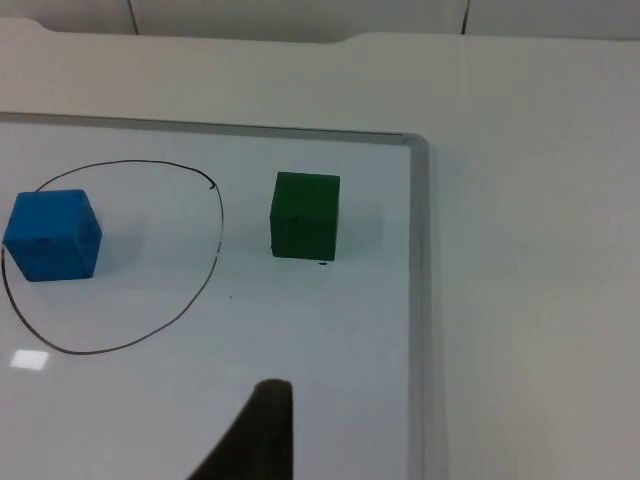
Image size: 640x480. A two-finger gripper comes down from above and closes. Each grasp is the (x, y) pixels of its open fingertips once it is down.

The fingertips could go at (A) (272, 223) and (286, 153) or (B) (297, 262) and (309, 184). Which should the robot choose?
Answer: B

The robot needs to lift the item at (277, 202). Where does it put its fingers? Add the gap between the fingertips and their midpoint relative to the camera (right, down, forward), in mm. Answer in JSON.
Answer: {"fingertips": [[262, 218], [351, 224]], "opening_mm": 72, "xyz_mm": [-10, -29, 487]}

